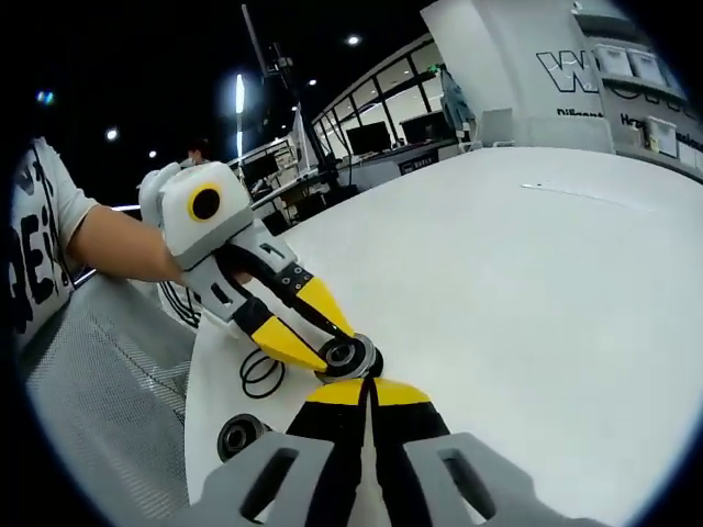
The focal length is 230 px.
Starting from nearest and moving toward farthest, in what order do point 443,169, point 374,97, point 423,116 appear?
point 443,169 < point 423,116 < point 374,97

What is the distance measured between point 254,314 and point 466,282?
0.539 feet

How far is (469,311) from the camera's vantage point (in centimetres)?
15.4

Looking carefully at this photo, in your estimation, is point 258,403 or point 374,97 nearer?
point 258,403

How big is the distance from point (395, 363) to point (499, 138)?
7.740ft

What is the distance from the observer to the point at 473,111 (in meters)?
1.697

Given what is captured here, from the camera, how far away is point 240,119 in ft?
9.740

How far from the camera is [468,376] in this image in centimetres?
11.2

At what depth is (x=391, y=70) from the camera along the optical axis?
267.0cm

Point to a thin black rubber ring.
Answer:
(378, 360)

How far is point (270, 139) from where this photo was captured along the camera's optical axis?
4.350 m

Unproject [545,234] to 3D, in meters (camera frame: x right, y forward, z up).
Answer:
(0.197, 0.190, 0.037)

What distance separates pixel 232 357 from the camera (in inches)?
7.94

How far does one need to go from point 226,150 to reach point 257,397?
5106 millimetres

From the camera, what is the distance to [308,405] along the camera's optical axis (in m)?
0.074

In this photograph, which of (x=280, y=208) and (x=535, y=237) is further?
(x=280, y=208)

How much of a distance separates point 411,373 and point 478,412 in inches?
1.93

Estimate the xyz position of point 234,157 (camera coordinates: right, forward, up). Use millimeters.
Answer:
(-2735, 4002, 2381)
